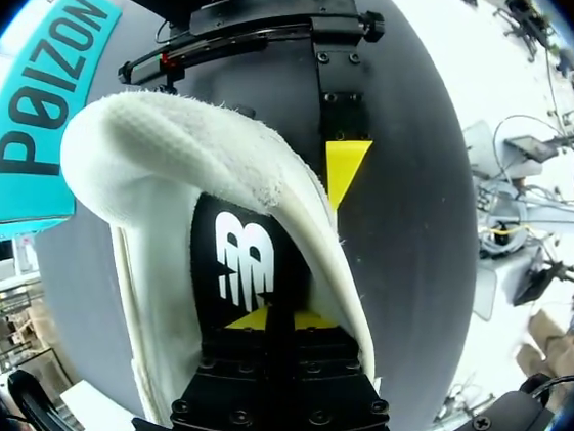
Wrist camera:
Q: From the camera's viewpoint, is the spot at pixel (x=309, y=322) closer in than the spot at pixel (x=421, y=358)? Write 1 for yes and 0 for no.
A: 1
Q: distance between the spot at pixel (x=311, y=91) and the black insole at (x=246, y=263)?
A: 12 centimetres.
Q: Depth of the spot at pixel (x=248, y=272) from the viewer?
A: 10 centimetres.
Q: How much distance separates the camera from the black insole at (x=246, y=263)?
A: 10 centimetres.
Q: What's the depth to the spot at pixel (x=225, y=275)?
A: 10 centimetres.
